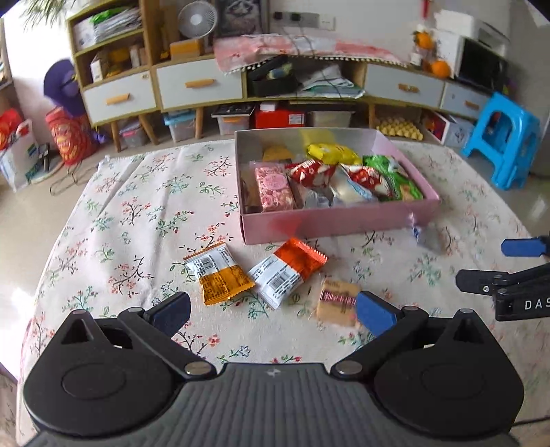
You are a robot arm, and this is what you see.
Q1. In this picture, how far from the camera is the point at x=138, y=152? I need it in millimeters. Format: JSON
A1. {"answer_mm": 1079}

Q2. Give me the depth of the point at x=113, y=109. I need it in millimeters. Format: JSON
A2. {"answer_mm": 903}

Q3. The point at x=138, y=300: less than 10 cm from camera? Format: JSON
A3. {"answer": false}

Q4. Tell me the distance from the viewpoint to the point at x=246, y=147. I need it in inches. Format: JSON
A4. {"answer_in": 15.2}

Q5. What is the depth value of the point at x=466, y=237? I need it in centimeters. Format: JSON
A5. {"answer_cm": 28.8}

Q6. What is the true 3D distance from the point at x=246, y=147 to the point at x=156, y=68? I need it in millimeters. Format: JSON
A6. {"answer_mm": 818}

